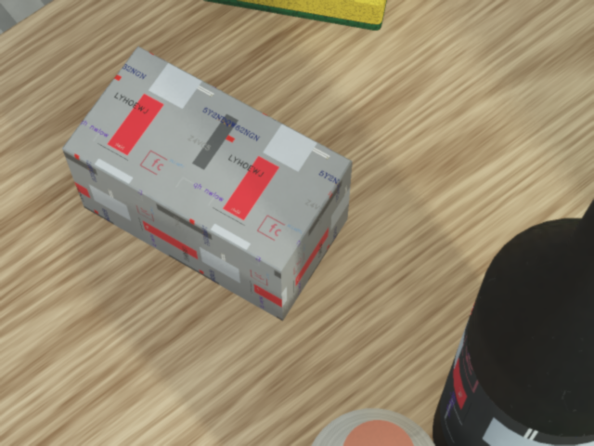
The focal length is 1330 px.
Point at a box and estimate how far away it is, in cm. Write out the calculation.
Location: (210, 181)
Edges: (90, 111), (329, 247)
Apparent size = sqrt((329 - 90)^2 + (247 - 111)^2) = 275 px
Actual size ≈ 14.1 cm
Distance from the camera = focal length * actual size / apparent size = 1330 * 14.1 / 275 = 68.2 cm
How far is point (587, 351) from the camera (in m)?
0.453
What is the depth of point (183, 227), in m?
0.642
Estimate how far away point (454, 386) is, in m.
0.568
